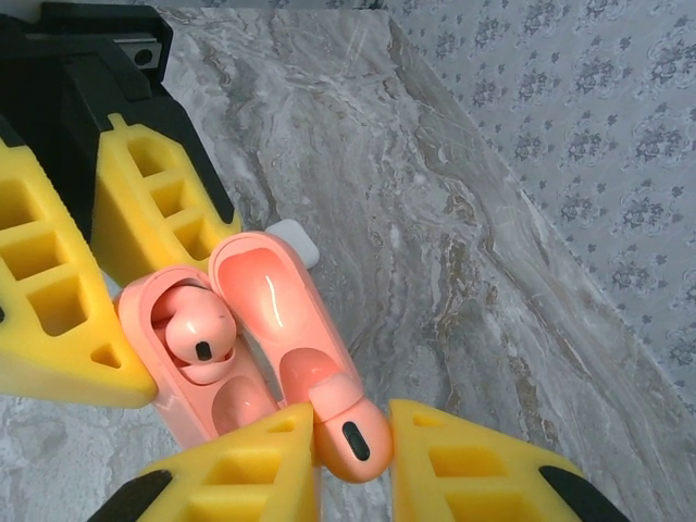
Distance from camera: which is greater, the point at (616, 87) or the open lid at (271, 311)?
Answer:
The more distant is the point at (616, 87).
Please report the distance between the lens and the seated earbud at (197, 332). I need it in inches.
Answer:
About 3.3 inches.
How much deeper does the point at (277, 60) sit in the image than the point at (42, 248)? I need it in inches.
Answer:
The point at (277, 60) sits 20.3 inches further back.
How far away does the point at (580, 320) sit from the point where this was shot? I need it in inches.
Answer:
The depth is 21.3 inches.
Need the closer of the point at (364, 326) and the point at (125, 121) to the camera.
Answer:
the point at (125, 121)
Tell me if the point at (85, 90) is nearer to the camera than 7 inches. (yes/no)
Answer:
yes
